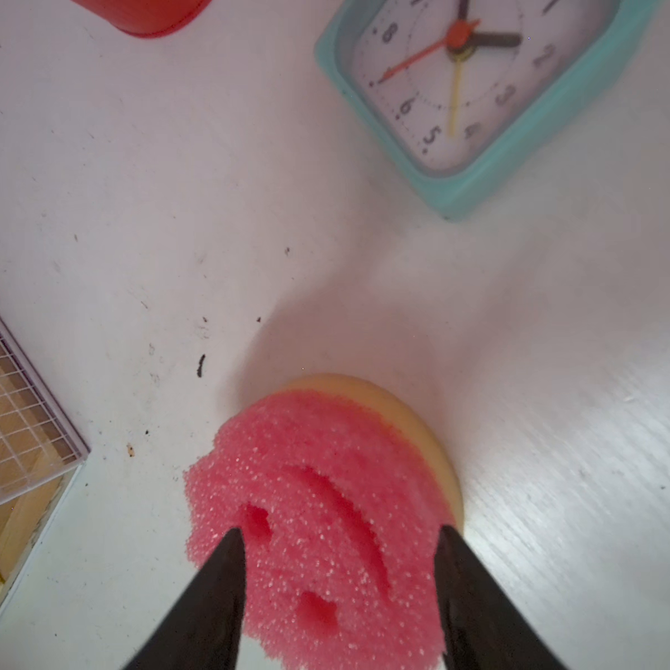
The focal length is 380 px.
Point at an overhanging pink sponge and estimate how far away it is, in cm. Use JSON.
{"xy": [334, 487], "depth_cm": 12.0}
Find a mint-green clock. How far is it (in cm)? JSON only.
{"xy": [464, 77], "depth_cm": 9.2}
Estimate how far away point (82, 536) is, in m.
0.262
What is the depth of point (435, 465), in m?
0.129
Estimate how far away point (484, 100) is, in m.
0.091
